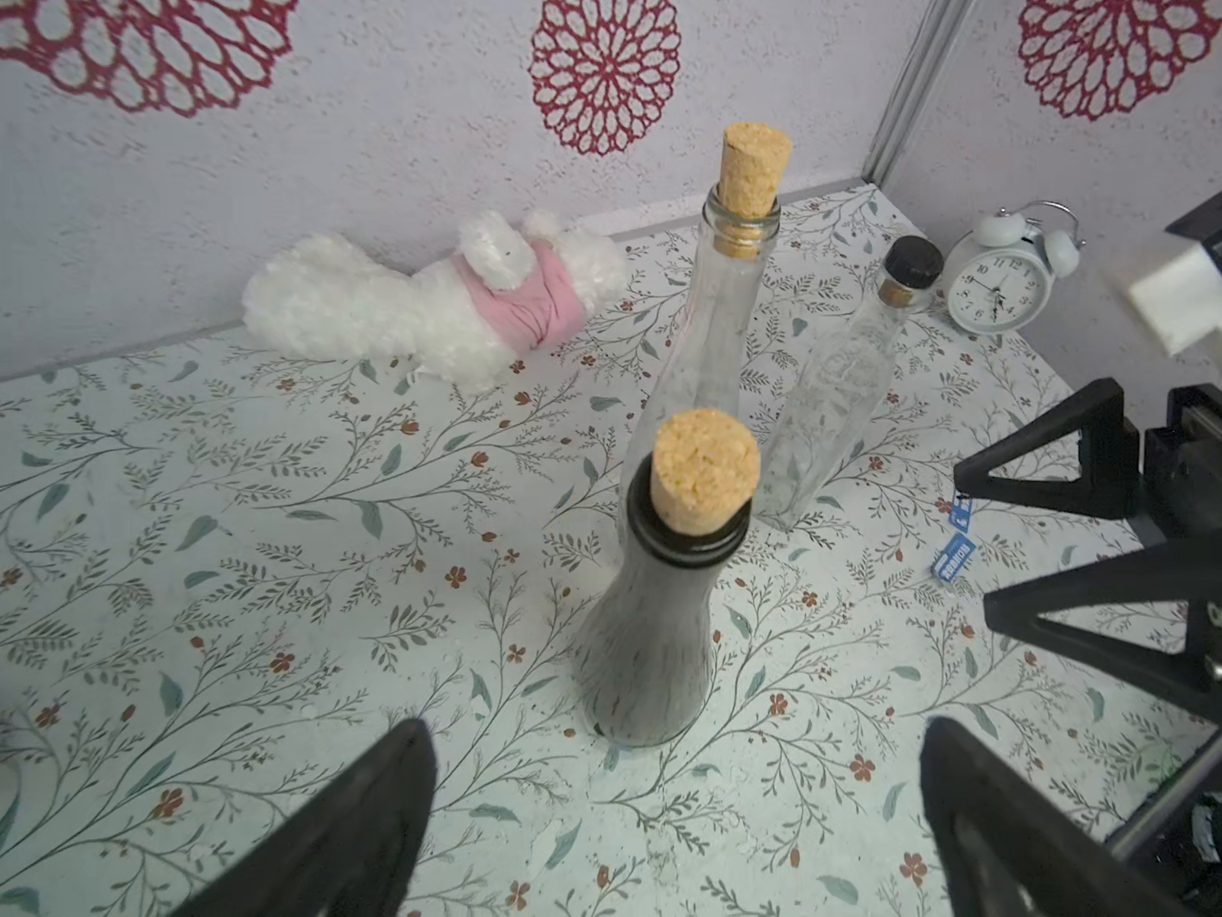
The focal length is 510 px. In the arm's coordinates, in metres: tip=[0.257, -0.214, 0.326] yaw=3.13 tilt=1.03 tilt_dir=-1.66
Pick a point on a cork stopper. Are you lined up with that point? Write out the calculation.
Cork stopper: at (758, 147)
Going straight down, the gripper lands at: (629, 782)
Error right in the image ≈ 0.021 m
Error up in the image ≈ 0.154 m
Image right, in the arm's axes = (cos(yaw), sin(yaw)) = (cos(3.13), sin(3.13)) = (-1.000, 0.012)
Image up, in the arm's axes = (-sin(yaw), cos(yaw)) = (-0.012, -1.000)
Move = error right * image right + error up * image up = 0.021 * (-1.000, 0.012) + 0.154 * (-0.012, -1.000) = (-0.023, -0.154) m
Goal = tip + move = (0.257, -0.214) + (-0.023, -0.154) = (0.234, -0.368) m
Length of the move = sqrt((-0.023)^2 + (-0.154)^2) = 0.156 m
Lined up (within 0.02 m)? 0.156 >= 0.02, so no
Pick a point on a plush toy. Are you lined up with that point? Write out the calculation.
Plush toy: at (509, 297)
Going straight down, the gripper lands at: (629, 782)
Error right in the image ≈ -0.121 m
Error up in the image ≈ 0.327 m
Image right, in the arm's axes = (cos(yaw), sin(yaw)) = (cos(3.13), sin(3.13)) = (-1.000, 0.012)
Image up, in the arm's axes = (-sin(yaw), cos(yaw)) = (-0.012, -1.000)
Move = error right * image right + error up * image up = -0.121 * (-1.000, 0.012) + 0.327 * (-0.012, -1.000) = (0.117, -0.328) m
Goal = tip + move = (0.257, -0.214) + (0.117, -0.328) = (0.374, -0.542) m
Length of the move = sqrt(0.117^2 + (-0.328)^2) = 0.348 m
Lined up (within 0.02 m)? 0.348 >= 0.02, so no
